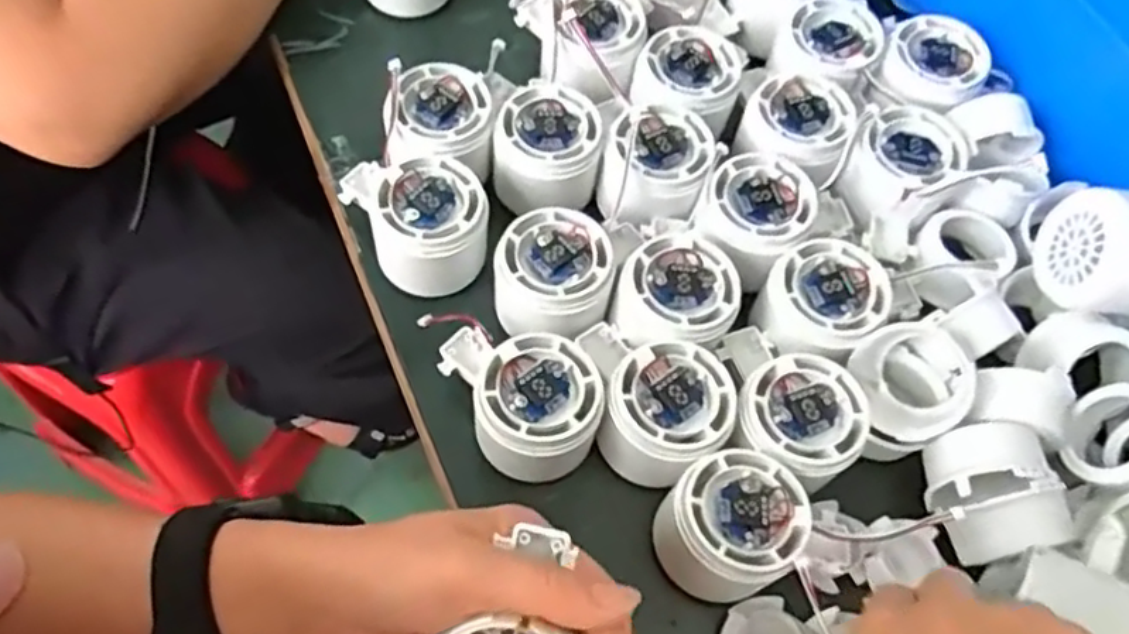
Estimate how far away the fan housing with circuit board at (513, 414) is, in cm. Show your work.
Opposite edges: (439, 369), (598, 370)
True size ≈ 7.5 cm
Size in pixels = √((598 − 439)² + (370 − 369)²) = 159 px
Focal length ≈ 820 px
Depth = focal length × true size / size in pixels = 820 × 7.5 / 159 = 38.7 cm
